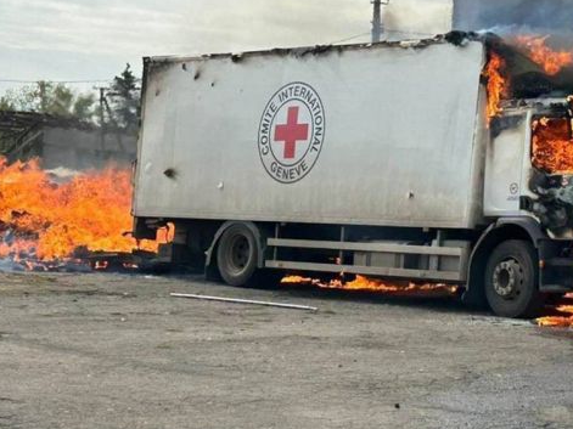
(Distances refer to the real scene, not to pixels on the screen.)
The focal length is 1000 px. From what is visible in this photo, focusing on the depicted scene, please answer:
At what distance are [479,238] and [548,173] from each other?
140 cm

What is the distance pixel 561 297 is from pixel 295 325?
3724 millimetres

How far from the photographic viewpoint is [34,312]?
12087 millimetres

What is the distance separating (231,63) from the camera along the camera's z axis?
17081 mm

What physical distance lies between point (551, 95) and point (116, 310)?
6.25 m

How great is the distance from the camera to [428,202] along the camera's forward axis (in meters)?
13.9

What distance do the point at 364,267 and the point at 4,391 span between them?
830 cm

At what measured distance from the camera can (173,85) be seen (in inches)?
715

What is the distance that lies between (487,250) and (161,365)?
629 cm

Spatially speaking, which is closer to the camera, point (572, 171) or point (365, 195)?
point (572, 171)

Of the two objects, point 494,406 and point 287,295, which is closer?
point 494,406

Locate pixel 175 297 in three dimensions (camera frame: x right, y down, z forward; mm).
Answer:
(-1622, 1216, 14907)

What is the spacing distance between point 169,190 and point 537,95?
24.0ft

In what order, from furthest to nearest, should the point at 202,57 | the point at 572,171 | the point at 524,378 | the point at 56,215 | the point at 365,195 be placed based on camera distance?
1. the point at 56,215
2. the point at 202,57
3. the point at 365,195
4. the point at 572,171
5. the point at 524,378

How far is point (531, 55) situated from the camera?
13.5 meters

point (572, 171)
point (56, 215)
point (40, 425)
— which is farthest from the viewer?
point (56, 215)

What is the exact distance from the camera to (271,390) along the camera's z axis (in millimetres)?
7448

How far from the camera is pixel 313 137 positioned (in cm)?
1564

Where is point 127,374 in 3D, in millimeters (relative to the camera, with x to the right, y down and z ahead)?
(-1240, 1253, 7942)

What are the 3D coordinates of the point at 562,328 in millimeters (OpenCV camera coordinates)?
(3341, 1386, 11977)

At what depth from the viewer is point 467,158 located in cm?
1351

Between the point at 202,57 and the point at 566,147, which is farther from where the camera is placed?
the point at 202,57

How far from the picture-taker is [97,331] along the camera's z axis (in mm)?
10590
